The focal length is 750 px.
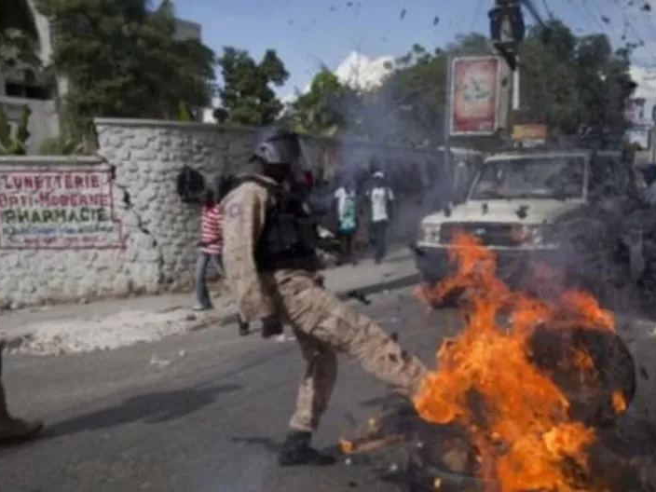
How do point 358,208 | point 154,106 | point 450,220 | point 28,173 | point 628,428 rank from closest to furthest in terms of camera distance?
point 628,428 → point 450,220 → point 28,173 → point 358,208 → point 154,106

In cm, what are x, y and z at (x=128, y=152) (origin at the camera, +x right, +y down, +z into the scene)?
(-290, -136, 1087)

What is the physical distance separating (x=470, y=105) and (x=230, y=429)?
65.4 feet

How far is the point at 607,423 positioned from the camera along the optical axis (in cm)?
399

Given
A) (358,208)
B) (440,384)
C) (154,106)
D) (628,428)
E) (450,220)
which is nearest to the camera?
(440,384)

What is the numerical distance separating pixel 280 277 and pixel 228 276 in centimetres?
29

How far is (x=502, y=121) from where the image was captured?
2161 centimetres

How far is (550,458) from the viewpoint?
334 centimetres

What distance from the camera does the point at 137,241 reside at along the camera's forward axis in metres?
11.0

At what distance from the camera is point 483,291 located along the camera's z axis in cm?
505

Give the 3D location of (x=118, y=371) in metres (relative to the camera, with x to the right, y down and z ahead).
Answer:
(-1.97, 1.18, 7.06)

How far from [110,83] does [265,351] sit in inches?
769

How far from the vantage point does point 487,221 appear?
8607 mm

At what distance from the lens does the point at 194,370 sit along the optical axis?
6848 mm

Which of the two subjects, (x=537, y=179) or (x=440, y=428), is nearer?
(x=440, y=428)

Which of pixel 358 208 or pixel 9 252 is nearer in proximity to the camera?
pixel 9 252

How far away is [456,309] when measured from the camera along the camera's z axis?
9164mm

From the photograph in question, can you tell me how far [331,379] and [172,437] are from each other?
1252mm

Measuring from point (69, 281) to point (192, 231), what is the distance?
6.38 ft

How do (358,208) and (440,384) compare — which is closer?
(440,384)

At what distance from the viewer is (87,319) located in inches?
380

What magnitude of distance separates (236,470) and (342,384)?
1.75 metres

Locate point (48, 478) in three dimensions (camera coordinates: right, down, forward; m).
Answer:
(-1.57, 1.31, 4.23)
